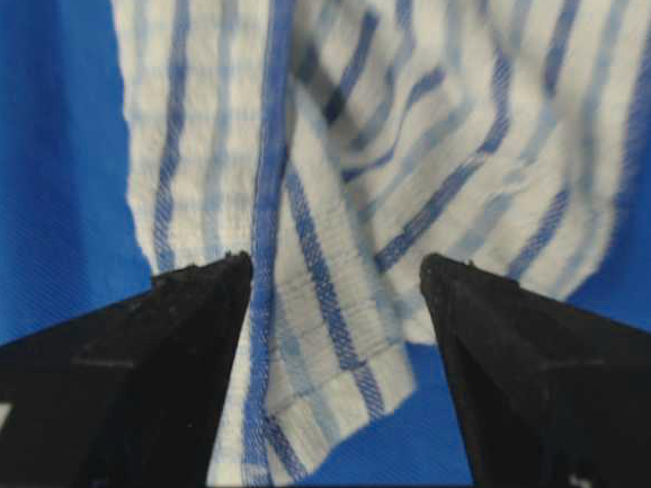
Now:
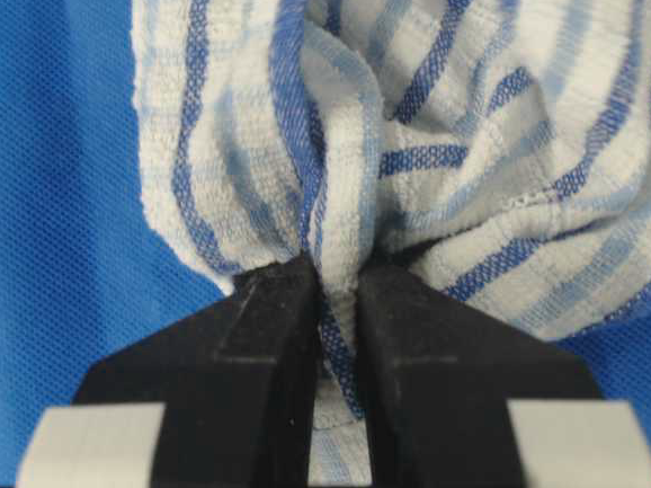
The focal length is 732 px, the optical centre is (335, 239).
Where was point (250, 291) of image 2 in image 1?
on the gripper
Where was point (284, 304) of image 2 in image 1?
on the gripper
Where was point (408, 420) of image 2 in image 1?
on the gripper
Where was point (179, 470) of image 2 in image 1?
on the gripper
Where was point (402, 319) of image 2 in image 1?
on the gripper
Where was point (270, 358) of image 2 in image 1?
on the gripper
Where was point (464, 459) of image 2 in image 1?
on the gripper
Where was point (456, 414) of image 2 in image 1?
on the gripper
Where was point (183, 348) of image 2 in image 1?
on the gripper
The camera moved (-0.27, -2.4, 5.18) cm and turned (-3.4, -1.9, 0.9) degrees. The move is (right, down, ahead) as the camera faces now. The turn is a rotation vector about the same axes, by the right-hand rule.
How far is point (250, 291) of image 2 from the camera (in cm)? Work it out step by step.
Match in image 1: it moves with the camera, so can't triangulate
Depth by eye ≈ 12.2 cm
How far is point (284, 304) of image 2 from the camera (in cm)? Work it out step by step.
Match in image 1: it moves with the camera, so can't triangulate
Depth by eye ≈ 11.3 cm
